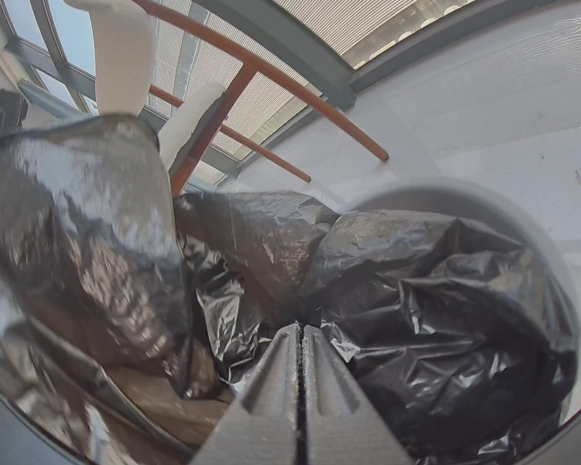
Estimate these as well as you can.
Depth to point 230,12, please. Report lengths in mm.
approximately 479 mm
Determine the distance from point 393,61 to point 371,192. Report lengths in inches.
approximately 19 in
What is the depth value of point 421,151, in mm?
approximately 384 mm
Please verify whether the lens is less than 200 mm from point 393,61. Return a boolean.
false
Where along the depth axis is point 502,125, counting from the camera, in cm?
approximately 24 cm
